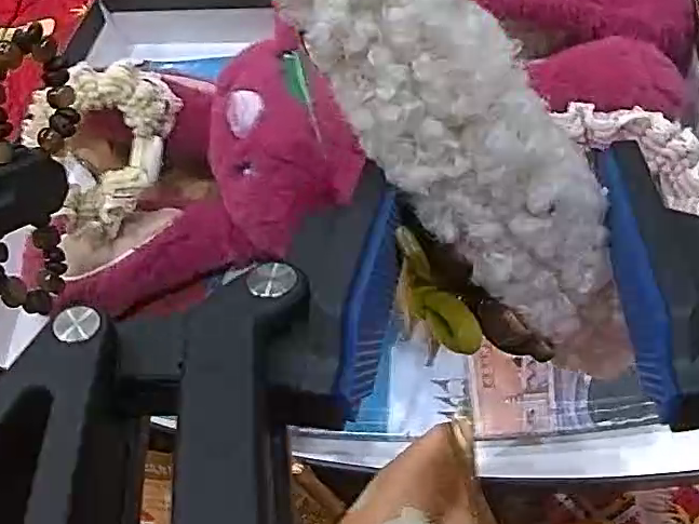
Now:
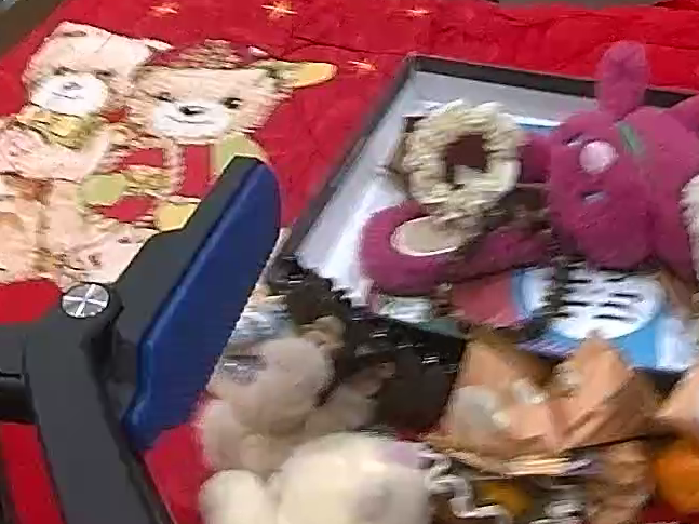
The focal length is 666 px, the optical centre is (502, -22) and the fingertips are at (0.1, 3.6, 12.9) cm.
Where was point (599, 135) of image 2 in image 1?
[248, 80]
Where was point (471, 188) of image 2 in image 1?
[110, 183]
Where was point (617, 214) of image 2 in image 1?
[275, 192]
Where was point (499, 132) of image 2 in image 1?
[133, 100]
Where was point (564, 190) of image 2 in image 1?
[221, 162]
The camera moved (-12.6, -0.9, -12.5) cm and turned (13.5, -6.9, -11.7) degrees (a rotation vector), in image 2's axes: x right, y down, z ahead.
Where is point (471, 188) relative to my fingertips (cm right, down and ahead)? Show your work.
Match in image 1: (110, 183)
Lens distortion: too large to triangulate
Estimated depth ≈ 33.1 cm
Right of the camera ≈ -1.6 cm
Down from the camera ≈ 10.8 cm
Offset = (right, down, depth) − fingertips = (-1.6, 10.8, 33.1) − (0.1, 3.6, 12.9) = (-1.7, 7.2, 20.2) cm
Would the fingertips close on that exact spot? no
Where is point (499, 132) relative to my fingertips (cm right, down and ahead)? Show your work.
Match in image 1: (133, 100)
Lens distortion: too large to triangulate
Estimated depth ≈ 35.1 cm
Right of the camera ≈ -0.2 cm
Down from the camera ≈ 8.3 cm
Offset = (right, down, depth) − fingertips = (-0.2, 8.3, 35.1) − (0.1, 3.6, 12.9) = (-0.3, 4.7, 22.2) cm
Would the fingertips close on that exact spot? no
